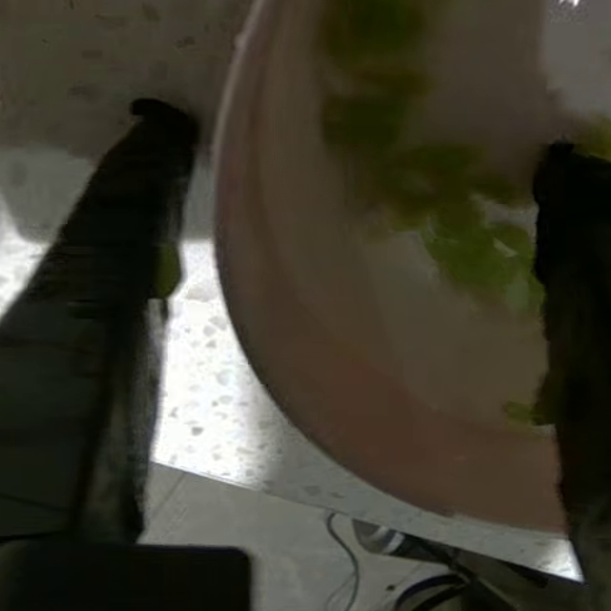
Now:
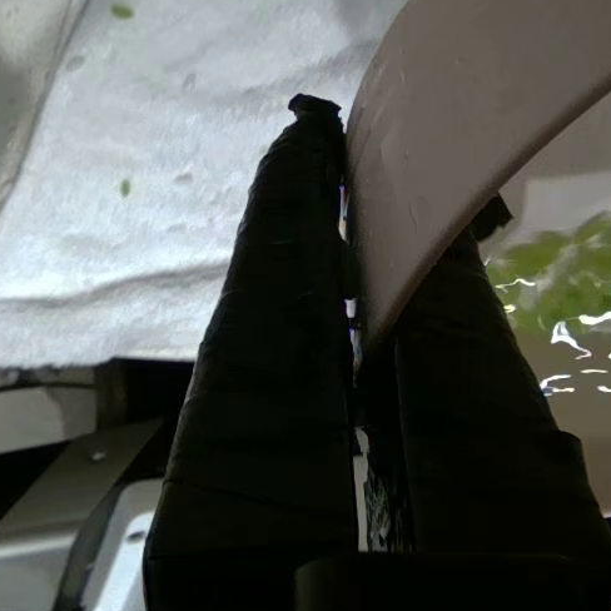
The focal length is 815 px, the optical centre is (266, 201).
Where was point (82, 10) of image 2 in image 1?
out of view
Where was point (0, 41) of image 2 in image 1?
out of view
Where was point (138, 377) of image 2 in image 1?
out of view
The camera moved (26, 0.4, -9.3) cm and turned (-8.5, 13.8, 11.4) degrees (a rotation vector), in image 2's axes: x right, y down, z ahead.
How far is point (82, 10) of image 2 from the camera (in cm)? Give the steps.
Same point in image 1: out of view, so can't triangulate
Depth by eye ≈ 28.5 cm
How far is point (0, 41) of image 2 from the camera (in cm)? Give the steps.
Same point in image 1: out of view, so can't triangulate
Depth by eye ≈ 28.4 cm
